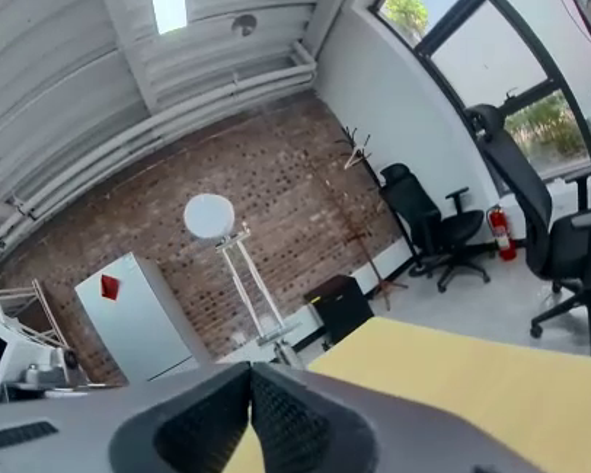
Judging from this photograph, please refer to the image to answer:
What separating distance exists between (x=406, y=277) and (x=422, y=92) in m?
1.856

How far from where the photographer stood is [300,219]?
2.296 m

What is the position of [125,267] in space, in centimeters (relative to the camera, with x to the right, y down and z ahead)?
(-113.0, 19.4, 118.8)

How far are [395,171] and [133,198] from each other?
2569mm

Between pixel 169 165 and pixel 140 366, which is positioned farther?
pixel 169 165

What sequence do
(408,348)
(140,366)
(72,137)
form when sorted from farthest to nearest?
(72,137) > (140,366) > (408,348)

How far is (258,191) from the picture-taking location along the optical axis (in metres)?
2.201

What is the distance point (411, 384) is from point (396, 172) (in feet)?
6.743

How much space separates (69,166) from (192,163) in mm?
1405

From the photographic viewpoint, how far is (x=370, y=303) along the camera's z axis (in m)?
2.290

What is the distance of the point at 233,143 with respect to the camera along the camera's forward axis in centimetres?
220.6

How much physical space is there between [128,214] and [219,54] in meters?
1.847

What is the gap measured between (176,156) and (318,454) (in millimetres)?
2465

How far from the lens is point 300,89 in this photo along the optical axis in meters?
2.572

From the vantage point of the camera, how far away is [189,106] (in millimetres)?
1698

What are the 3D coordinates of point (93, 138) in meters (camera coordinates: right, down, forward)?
(-1.973, -1.054, 1.563)

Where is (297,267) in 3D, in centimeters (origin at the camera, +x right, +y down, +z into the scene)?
(2.6, 30.8, 220.8)

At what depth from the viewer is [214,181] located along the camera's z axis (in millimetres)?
2077

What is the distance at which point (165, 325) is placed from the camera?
121.9 centimetres

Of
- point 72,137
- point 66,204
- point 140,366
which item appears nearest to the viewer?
point 140,366

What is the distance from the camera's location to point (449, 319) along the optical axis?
1401mm

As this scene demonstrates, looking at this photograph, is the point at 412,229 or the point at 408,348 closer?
the point at 408,348
